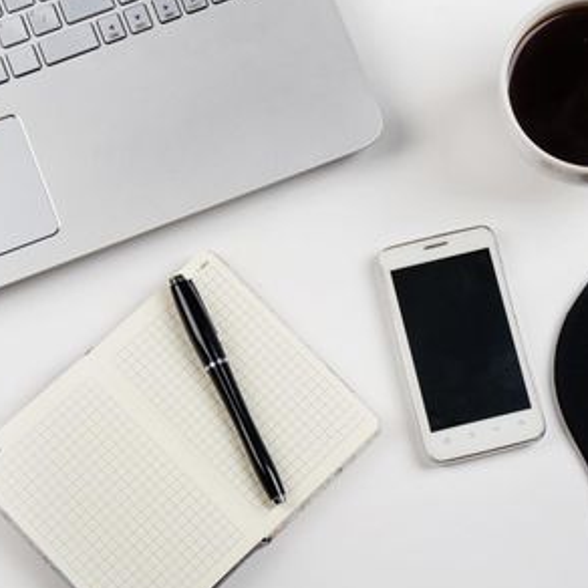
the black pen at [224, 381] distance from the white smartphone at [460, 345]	12.9 centimetres
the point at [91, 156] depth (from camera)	93.7 centimetres
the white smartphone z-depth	95.5 centimetres
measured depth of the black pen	93.7 centimetres
